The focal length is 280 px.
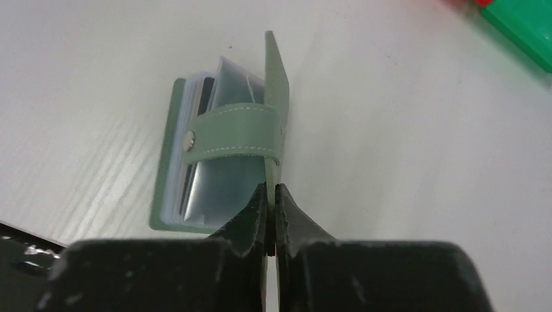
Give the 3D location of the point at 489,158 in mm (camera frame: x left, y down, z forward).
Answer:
(-198, 2, 256)

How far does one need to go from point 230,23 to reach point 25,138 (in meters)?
0.159

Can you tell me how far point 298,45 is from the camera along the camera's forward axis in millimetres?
229

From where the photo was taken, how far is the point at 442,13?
27.0cm

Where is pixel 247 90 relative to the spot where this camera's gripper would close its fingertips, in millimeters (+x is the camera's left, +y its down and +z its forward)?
(15, -58, 24)

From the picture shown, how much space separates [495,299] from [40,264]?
33.7cm

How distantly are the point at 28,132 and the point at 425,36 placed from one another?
0.323 meters

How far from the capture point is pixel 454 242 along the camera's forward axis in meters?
0.234

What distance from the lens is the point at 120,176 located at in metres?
0.185

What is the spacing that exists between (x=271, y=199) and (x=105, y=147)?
132 millimetres

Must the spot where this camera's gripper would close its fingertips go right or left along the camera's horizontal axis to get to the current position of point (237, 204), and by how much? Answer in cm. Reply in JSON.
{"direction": "left", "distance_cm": 1.9}

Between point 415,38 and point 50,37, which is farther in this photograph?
point 415,38

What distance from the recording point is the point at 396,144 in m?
0.236

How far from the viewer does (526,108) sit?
0.275 meters

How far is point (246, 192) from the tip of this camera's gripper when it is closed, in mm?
15

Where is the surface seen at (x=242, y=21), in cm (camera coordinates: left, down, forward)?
(2.5, -10.7, 22.1)

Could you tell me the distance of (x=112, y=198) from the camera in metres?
0.182

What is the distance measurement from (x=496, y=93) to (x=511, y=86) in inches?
0.90

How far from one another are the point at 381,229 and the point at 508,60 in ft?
0.737

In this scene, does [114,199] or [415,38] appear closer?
[114,199]

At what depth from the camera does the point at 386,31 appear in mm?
251

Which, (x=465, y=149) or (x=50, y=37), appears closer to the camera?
(x=50, y=37)

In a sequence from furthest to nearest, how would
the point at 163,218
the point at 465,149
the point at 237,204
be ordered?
the point at 465,149 → the point at 163,218 → the point at 237,204

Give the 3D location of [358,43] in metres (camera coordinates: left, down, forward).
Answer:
(-0.073, -0.099, 0.242)

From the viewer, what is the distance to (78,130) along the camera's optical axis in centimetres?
18.3

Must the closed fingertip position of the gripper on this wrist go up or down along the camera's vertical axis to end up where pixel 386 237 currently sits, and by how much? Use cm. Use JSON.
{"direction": "down", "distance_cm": 4.8}

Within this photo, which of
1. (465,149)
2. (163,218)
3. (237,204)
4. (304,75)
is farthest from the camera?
(465,149)
